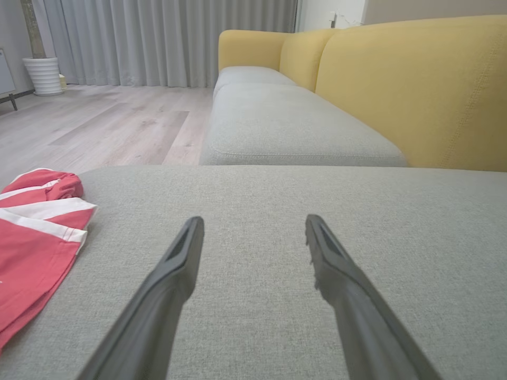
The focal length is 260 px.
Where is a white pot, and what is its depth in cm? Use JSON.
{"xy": [43, 66], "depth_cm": 259.8}
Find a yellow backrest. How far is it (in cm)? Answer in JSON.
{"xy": [458, 83], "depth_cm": 59.4}
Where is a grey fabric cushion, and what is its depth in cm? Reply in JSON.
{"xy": [470, 255], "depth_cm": 27.7}
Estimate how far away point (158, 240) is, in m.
0.28
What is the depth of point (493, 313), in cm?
22.1
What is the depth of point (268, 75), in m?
1.98
